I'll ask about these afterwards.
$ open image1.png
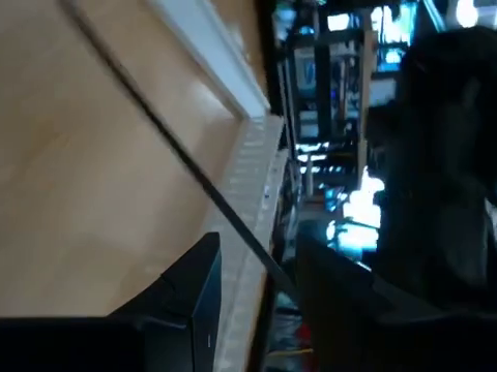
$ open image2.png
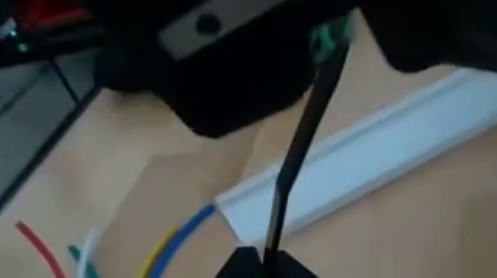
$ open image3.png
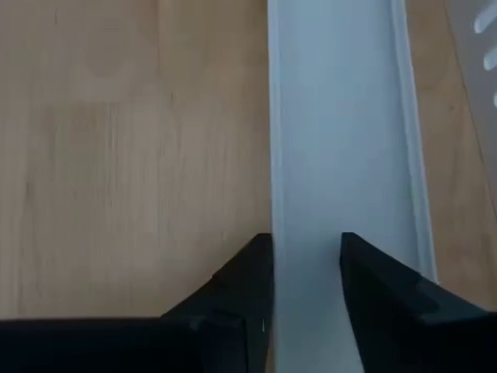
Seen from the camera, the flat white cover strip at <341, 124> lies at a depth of 4 inches.
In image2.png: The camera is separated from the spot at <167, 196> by 13 inches.
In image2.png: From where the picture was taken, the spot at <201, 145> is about 15 inches away.
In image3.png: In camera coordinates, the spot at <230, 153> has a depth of 4 inches.
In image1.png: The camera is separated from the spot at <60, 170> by 6 inches.
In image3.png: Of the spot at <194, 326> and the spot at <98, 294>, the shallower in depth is the spot at <194, 326>.
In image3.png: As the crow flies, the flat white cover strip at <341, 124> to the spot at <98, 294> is 4 inches.
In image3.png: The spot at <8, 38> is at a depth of 4 inches.
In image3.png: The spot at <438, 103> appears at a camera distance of 4 inches.
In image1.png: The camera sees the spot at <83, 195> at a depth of 6 inches.
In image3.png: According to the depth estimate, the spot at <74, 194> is 4 inches from the camera.
